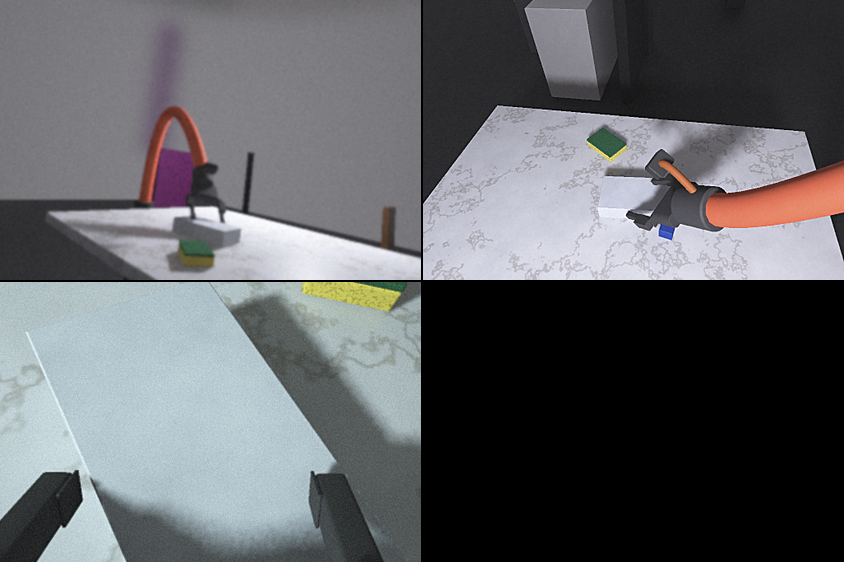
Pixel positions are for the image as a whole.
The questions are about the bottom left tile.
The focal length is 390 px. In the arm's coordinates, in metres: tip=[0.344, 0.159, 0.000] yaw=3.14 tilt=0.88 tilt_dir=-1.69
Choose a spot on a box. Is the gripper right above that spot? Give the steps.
Box: pixel (197, 459)
Going straight down, the gripper lands at: (193, 510)
Gap right in the picture ≈ -0.001 m
Gap up in the picture ≈ 0.011 m
Picture right, in the arm's axes = (cos(yaw), sin(yaw)) = (cos(3.14), sin(3.14)) = (-1.000, 0.002)
Picture up, in the arm's axes = (-sin(yaw), cos(yaw)) = (-0.002, -1.000)
Move = gap right * picture right + gap up * picture up = -0.001 * (-1.000, 0.002) + 0.011 * (-0.002, -1.000) = (0.001, -0.011) m
Target = tip + move = (0.344, 0.159) + (0.001, -0.011) = (0.345, 0.148) m
Length of the move = sqrt(0.001^2 + (-0.011)^2) = 0.011 m
Lined up (within 0.02 m)? 0.011 < 0.02, so yes
